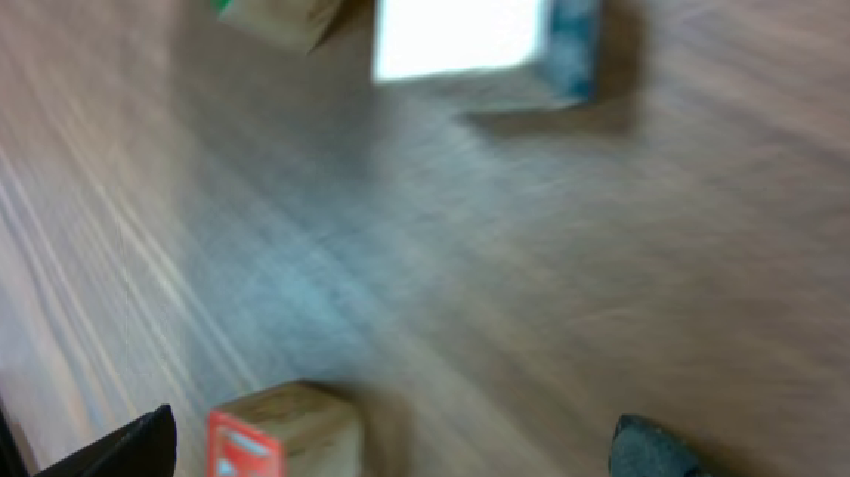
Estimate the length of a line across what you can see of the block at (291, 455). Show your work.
Real span ≈ 4.0 cm
Edge pixels: (209, 455), (359, 455)
Apparent span = 359 - 209 = 150 px
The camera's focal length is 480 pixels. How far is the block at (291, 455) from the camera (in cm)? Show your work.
Distance from the camera = focal length · real span / apparent span = 480 · 4.0 / 150 = 12.8 cm
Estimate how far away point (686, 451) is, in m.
0.075
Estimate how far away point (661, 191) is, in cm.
8.8
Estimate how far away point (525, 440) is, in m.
0.106
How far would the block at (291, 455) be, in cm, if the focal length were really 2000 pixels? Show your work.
Distance from the camera = focal length · real span / apparent span = 2000 · 4.0 / 150 = 53.3 cm
